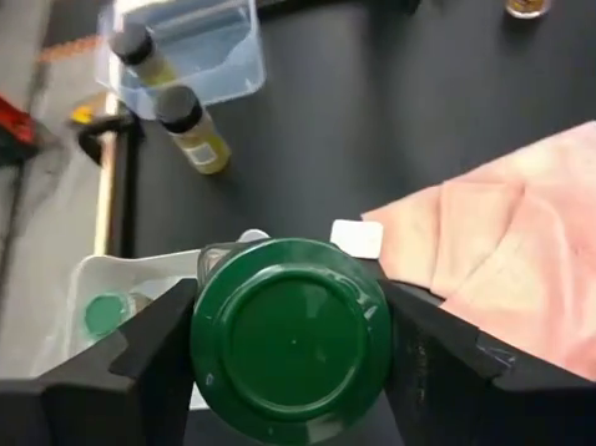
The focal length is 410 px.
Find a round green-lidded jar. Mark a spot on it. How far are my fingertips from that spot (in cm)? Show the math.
Where the fingertips would meet: at (286, 296), depth ≈ 11.0 cm
Round green-lidded jar: at (291, 336), depth ≈ 8.2 cm
Forward = object depth - fingertip depth = 8.2 - 11.0 = -2.8 cm
Right of the fingertips ≈ -0.2 cm
Down from the fingertips ≈ 0.4 cm
Total distance = √(forward² + right² + down²) = √((-2.8)² + (-0.2)² + 0.4²) = 2.8 cm
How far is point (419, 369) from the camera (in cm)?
7.7
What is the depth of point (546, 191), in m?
0.356
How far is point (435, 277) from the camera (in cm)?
35.3
